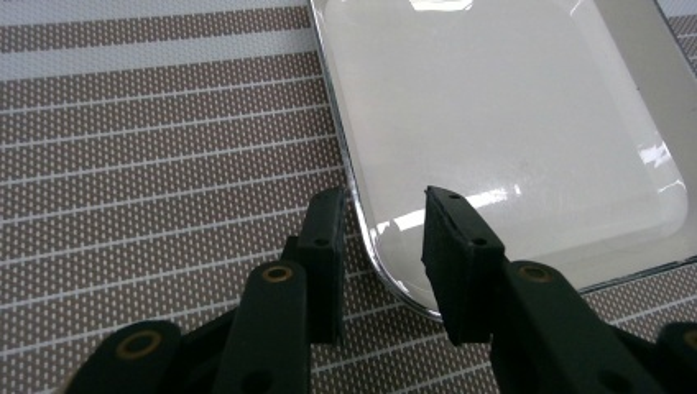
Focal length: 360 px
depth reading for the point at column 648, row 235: 13.8 cm.
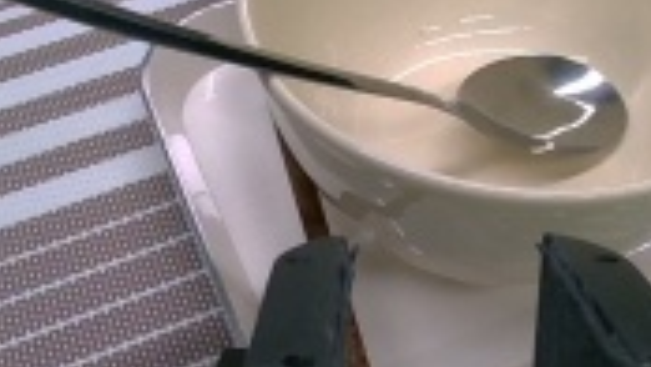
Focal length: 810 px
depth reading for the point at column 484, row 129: 20.1 cm.
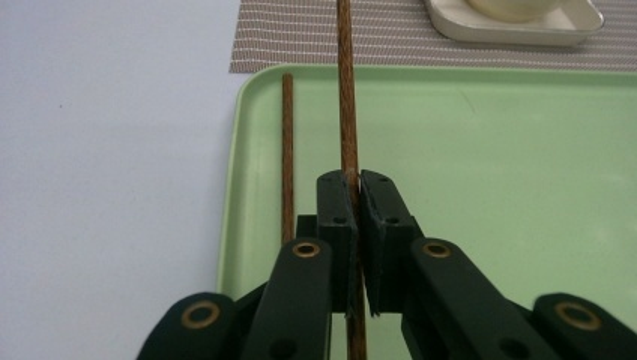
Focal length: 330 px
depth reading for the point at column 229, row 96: 21.7 cm.
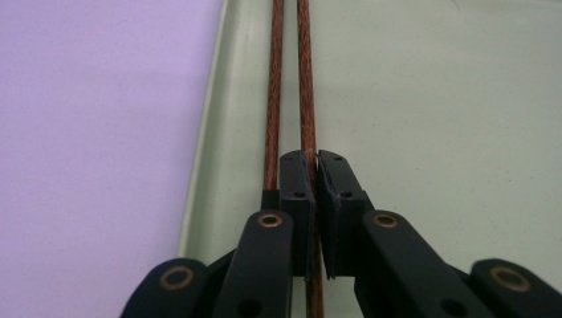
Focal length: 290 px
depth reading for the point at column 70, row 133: 12.5 cm.
